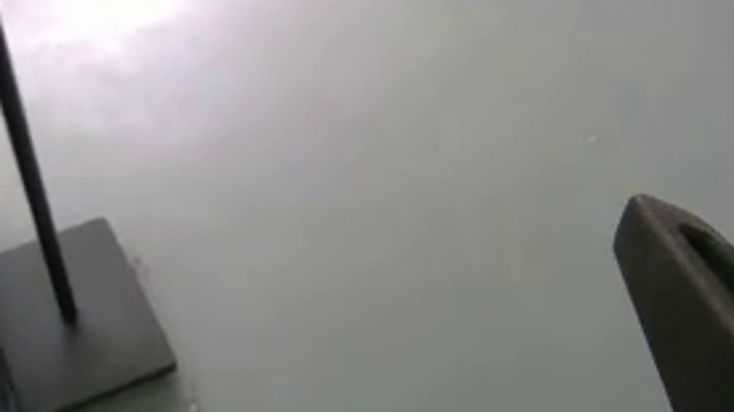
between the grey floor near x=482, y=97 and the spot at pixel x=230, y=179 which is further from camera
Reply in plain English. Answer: Farther: the grey floor near x=482, y=97
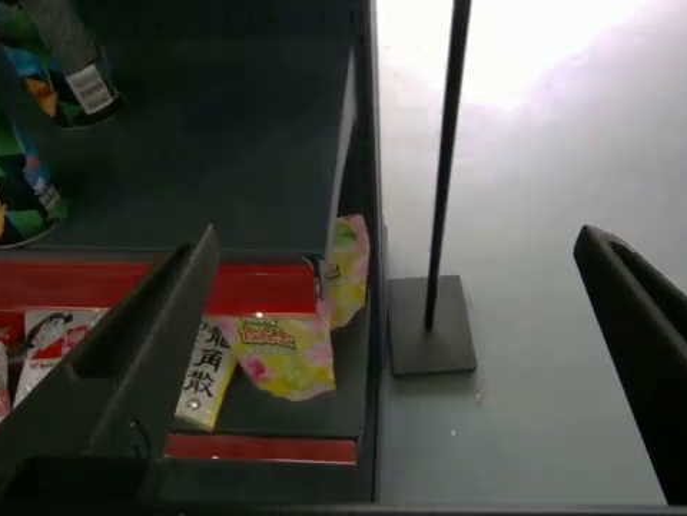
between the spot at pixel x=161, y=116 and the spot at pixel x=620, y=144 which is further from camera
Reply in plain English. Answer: Farther: the spot at pixel x=620, y=144
